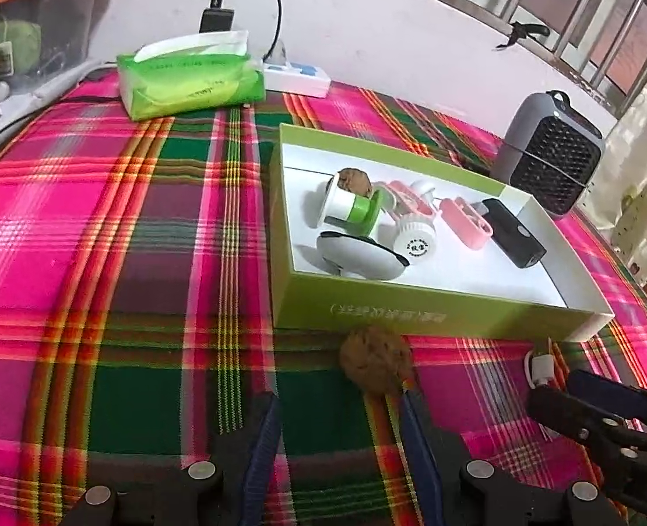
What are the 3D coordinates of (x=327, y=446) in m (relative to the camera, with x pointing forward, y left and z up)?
(0.124, -0.001, -0.070)

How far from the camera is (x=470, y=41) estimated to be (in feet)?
1.644

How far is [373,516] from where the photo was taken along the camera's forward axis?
10.7 centimetres

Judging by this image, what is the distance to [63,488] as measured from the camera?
8.2cm

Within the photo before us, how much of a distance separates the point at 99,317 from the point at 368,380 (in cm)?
11.9

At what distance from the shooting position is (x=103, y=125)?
0.252 m

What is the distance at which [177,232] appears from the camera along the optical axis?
0.186m

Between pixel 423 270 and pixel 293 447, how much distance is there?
137 mm

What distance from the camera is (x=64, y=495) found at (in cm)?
8.0

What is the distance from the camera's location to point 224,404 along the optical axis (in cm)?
12.6

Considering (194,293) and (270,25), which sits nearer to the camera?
(194,293)

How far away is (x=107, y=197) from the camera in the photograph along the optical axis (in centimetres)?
19.2

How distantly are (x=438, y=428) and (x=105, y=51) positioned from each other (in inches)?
25.94

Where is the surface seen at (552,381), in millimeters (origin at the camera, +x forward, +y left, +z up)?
(183, -145, -70)

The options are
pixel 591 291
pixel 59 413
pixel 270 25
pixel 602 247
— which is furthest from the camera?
pixel 270 25

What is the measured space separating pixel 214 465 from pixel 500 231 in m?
0.269

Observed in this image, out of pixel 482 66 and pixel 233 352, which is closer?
pixel 233 352

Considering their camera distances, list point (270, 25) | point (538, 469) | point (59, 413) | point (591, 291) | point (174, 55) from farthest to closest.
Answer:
point (270, 25)
point (174, 55)
point (591, 291)
point (538, 469)
point (59, 413)

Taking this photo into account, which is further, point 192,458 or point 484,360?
point 484,360

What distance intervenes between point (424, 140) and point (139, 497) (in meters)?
0.448

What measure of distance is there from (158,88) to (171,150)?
0.082 m

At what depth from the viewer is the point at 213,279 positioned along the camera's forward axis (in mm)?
169

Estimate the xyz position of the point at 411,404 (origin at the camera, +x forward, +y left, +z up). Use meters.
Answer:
(0.101, -0.027, -0.043)
